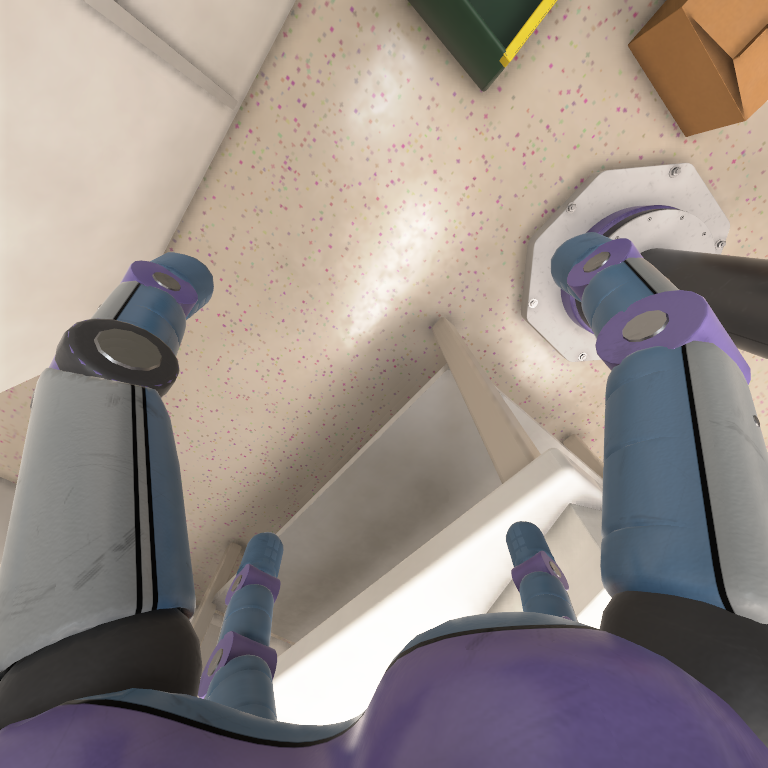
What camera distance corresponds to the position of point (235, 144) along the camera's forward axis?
0.821 metres

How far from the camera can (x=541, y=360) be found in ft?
3.544

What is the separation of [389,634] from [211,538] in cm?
126.8

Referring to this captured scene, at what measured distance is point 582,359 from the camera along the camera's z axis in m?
1.020

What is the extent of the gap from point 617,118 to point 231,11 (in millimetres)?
854

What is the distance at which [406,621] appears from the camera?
0.443 metres

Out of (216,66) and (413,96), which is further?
(413,96)

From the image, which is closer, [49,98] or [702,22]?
[49,98]

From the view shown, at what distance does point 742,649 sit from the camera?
0.124 ft

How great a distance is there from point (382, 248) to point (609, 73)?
63.9 cm

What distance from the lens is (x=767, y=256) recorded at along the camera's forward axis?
3.102ft

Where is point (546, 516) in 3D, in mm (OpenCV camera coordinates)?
(174, 142, 360)

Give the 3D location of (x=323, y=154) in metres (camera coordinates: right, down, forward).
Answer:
(-0.150, -0.569, 0.831)

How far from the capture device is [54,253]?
23.31 inches

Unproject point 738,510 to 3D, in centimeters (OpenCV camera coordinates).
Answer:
(4.8, 1.7, 4.6)

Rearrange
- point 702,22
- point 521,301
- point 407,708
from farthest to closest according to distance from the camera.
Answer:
point 521,301 → point 702,22 → point 407,708

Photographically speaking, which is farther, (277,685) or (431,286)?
(431,286)

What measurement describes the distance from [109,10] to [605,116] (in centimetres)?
96.7

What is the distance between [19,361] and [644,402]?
103.2 centimetres

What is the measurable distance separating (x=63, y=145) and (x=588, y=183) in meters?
1.039

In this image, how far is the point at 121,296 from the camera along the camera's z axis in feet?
0.292

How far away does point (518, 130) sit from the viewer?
0.813 m

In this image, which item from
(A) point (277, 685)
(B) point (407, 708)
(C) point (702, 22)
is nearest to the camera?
(B) point (407, 708)
